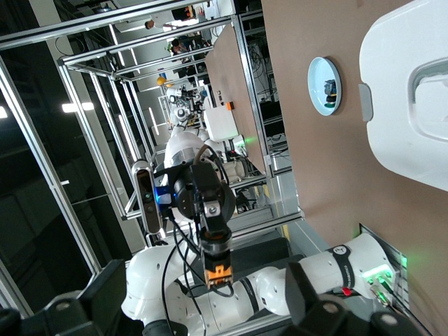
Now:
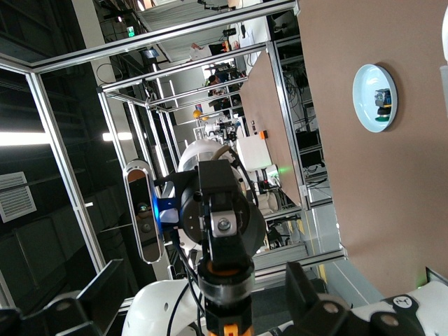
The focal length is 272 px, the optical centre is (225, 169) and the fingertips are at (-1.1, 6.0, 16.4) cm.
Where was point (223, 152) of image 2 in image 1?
[203, 150]
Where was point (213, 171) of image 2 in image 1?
[203, 173]
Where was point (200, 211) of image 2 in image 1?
[190, 196]
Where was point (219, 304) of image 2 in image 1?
[212, 254]
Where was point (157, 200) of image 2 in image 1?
[156, 188]
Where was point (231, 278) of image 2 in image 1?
[219, 240]
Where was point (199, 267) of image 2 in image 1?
[199, 235]
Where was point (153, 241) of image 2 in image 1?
[155, 219]
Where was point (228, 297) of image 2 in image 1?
[217, 250]
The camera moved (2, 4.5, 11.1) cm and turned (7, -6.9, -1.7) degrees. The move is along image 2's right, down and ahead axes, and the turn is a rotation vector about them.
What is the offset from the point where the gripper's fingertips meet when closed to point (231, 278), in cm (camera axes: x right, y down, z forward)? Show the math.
Same point in image 1: (219, 240)
Lens distortion: small, but there's too little parallax to triangulate reliably
Estimated depth ~ 16.0 cm
Right of the camera = (x - centre x) * depth / focal length = (231 - 225) * 16.0 / 272 = 0.4 cm
Down from the camera = (y - centre y) * depth / focal length = (278 - 169) * 16.0 / 272 = 6.4 cm
From the fingertips = (right, down, depth) - fingertips = (0.4, 6.4, 16.0) - (-1.1, 6.0, 16.4) = (1.5, 0.4, -0.4) cm
Is that point where the fingertips would close? yes
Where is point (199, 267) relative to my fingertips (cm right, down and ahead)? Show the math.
Same point in image 1: (199, 235)
Lens distortion: small
With the camera's turn undone = (199, 235) rotated by (-7, 6.9, 1.7) degrees = (229, 271)
Shift in x = 229 - 199 = 30 px
Pixels from centre = 229 - 225 = 4 px
Depth = (focal length * move right - pixels from centre * move ahead) / shift = (272 * 2 - 4 * 11.1) / 30 = (544 - 44.4) / 30 = 499.6 / 30 = 16.7 cm
Right of the camera = (x - centre x) * depth / focal length = (199 - 225) * 16.7 / 272 = -1.6 cm
Down from the camera = (y - centre y) * depth / focal length = (267 - 169) * 16.7 / 272 = 6.0 cm
From the fingertips = (right, down, depth) - fingertips = (-1.6, 6.0, 16.7) - (-1.1, 6.0, 16.4) = (-0.5, 0.0, 0.3) cm
Is that point where the fingertips would close? yes
